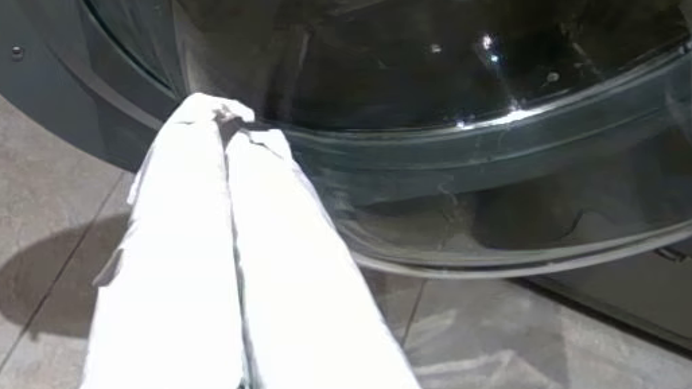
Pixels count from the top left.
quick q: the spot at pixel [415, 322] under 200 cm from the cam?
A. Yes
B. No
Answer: A
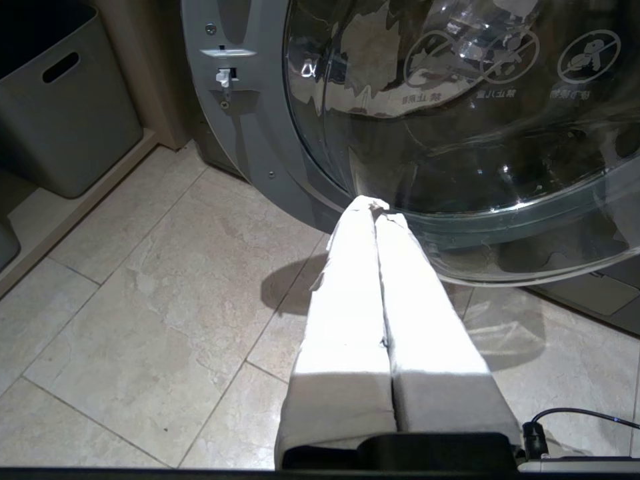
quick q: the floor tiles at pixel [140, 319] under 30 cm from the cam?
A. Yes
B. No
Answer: B
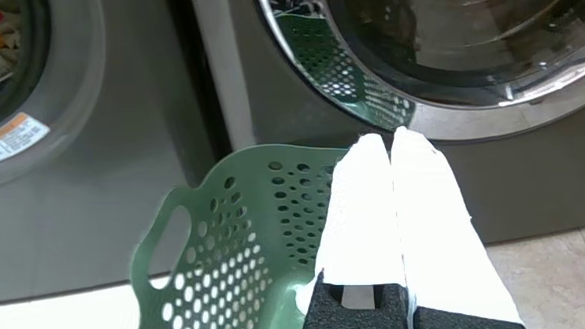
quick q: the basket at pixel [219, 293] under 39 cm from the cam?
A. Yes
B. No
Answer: B
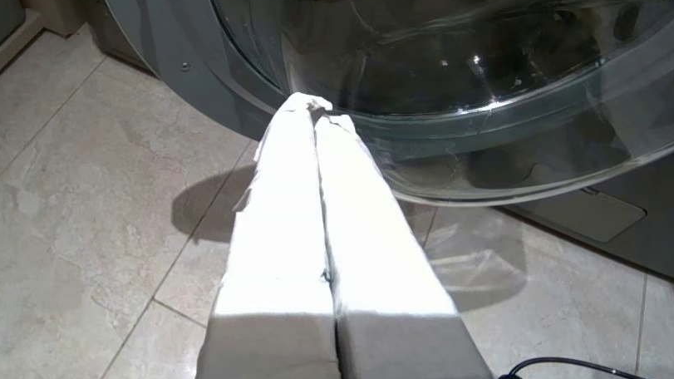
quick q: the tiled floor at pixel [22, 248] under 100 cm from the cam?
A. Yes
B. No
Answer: A
